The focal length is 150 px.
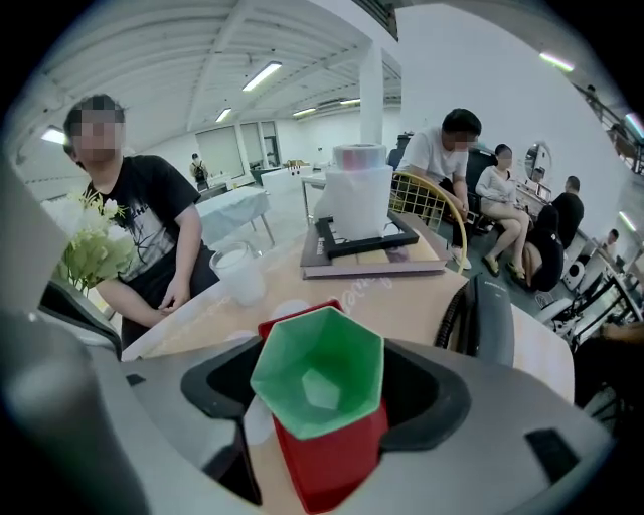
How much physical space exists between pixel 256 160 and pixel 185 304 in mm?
5611

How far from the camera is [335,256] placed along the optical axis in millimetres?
228

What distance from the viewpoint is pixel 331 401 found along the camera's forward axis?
0.112m

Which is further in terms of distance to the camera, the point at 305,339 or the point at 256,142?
the point at 256,142

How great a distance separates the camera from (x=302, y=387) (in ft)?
0.383

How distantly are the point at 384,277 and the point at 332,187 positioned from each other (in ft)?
0.518

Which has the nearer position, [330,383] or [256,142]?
[330,383]

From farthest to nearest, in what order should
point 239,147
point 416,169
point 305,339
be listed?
1. point 239,147
2. point 416,169
3. point 305,339

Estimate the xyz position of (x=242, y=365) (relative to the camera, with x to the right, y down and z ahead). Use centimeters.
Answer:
(-4.7, 6.2, 7.2)

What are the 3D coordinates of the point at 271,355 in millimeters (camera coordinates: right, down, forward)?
(-36, 66, 93)

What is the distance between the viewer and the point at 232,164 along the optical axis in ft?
12.695

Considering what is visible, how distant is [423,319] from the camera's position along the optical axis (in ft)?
0.553

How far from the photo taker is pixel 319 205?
0.260 m

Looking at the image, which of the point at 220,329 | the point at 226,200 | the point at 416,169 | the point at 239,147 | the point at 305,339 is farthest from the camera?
the point at 239,147

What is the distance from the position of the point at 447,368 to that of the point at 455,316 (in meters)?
0.153

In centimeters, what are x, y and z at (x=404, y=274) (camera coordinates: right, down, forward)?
(13.2, 2.2, 22.8)

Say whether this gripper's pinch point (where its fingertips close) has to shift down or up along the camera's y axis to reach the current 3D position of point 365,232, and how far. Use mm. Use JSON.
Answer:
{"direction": "up", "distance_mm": 95}

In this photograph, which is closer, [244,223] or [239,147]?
[244,223]

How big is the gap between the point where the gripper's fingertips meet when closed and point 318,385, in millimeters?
67

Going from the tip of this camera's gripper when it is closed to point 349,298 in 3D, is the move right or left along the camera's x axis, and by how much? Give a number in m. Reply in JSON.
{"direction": "right", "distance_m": 0.045}

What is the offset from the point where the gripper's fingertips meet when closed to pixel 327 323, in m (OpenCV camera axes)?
(0.011, -0.007, 0.001)

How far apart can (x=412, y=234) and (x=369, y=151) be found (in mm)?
147

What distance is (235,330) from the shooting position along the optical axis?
0.592ft

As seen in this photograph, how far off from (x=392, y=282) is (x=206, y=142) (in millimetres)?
5576

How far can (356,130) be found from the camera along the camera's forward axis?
357.8cm

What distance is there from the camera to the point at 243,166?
407.1 cm

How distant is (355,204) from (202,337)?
288 millimetres
